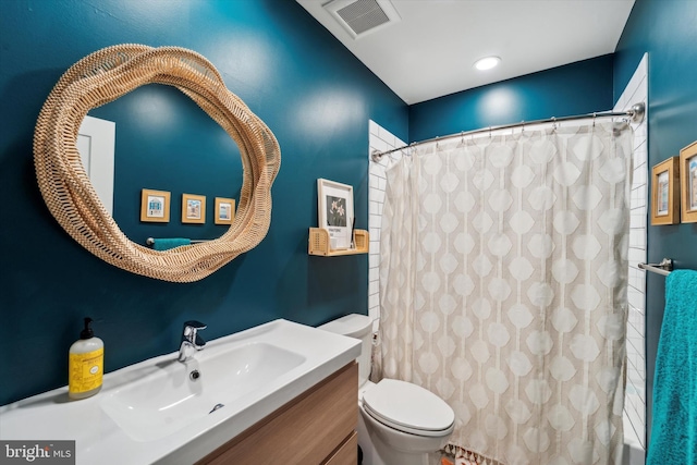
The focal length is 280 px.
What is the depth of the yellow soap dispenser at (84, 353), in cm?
71.7
